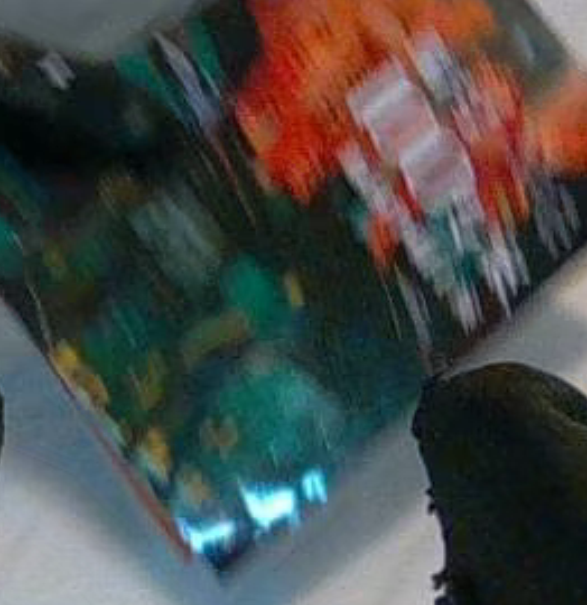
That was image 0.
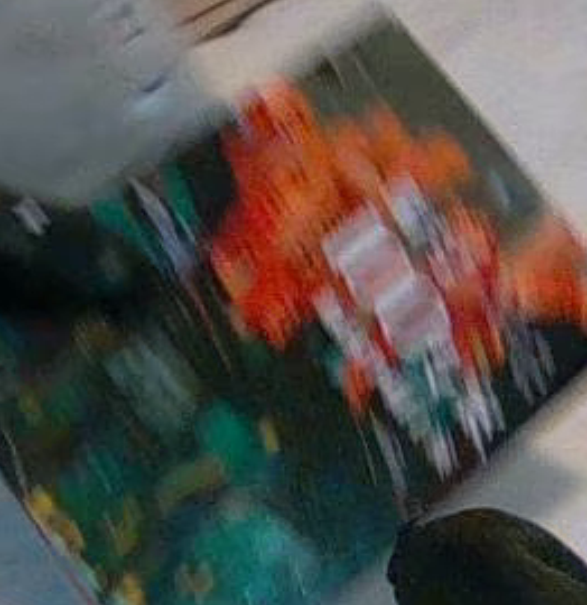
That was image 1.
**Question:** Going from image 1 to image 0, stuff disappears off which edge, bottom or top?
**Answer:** top

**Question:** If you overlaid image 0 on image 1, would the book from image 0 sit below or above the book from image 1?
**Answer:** above

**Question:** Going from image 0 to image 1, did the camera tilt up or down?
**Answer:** up

